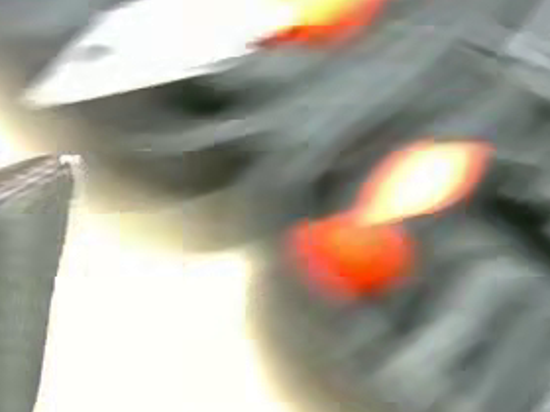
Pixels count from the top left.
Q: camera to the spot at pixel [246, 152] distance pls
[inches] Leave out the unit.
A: 7.7
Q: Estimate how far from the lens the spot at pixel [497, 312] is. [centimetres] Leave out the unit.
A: 18.8
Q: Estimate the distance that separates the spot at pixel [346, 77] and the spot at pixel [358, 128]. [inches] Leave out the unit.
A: 0.8
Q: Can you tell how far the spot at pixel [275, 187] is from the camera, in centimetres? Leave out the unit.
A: 19.5
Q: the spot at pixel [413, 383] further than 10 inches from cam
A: No
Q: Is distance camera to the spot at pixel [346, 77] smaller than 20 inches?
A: Yes
